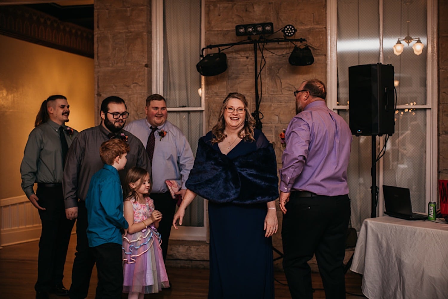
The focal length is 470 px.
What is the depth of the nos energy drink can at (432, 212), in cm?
354.5
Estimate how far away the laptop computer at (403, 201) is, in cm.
370.1
